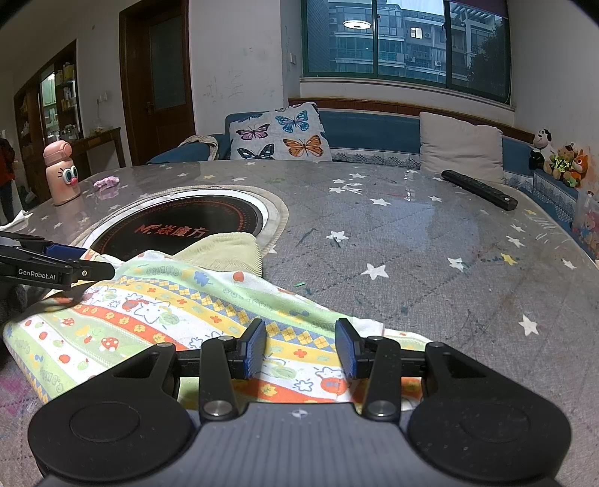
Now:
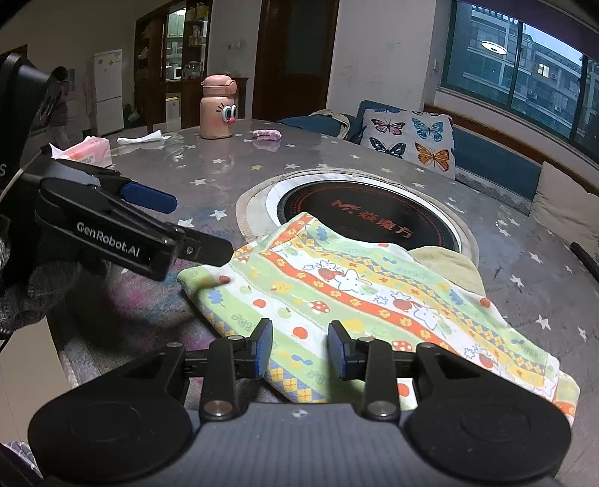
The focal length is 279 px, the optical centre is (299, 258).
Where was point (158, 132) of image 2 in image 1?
[21, 212]
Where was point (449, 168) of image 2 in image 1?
[323, 152]
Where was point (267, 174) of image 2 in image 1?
[91, 223]
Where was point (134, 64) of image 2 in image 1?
[19, 143]
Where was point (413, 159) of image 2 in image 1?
[284, 155]
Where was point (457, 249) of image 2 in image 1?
[257, 229]
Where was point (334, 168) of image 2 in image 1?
[153, 194]
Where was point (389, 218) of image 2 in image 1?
[187, 224]
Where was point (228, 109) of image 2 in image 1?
[68, 171]
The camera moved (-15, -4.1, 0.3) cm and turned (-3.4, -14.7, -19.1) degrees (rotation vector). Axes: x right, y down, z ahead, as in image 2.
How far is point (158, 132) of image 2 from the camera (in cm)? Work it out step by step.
Same point in image 1: (21, 212)
Lens distortion: too large to triangulate
Depth by eye ≈ 55.6 cm
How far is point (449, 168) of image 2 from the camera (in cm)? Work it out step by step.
Same point in image 1: (323, 152)
Lens distortion: too large to triangulate
Depth by eye ≈ 143.5 cm
